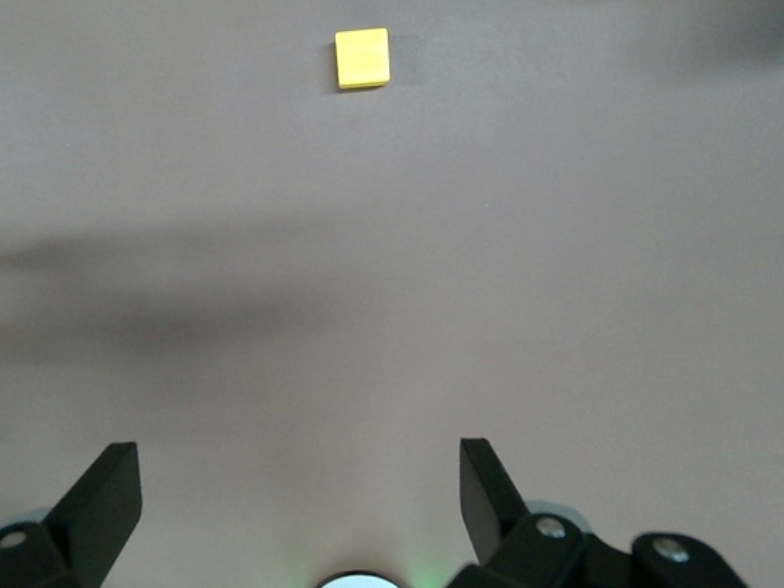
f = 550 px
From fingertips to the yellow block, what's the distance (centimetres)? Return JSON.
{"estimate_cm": 43.0}
